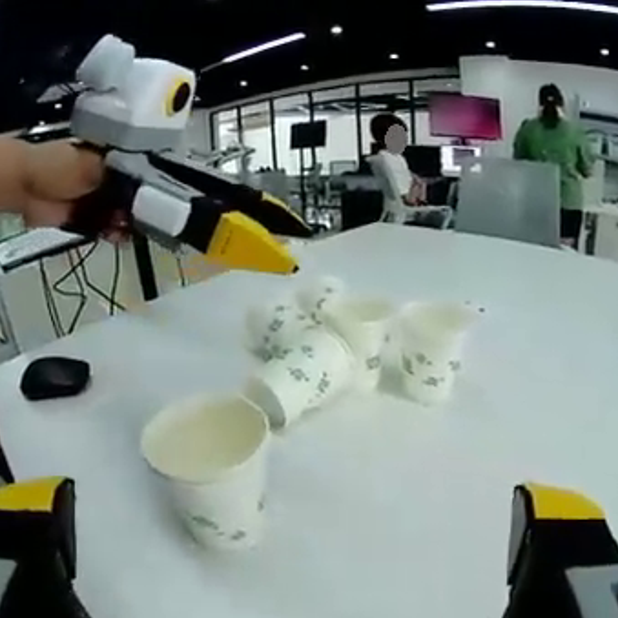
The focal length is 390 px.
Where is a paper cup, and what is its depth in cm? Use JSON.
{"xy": [431, 327], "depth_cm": 33.4}
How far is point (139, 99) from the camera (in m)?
0.200
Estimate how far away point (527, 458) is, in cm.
26.1
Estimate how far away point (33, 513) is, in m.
0.072
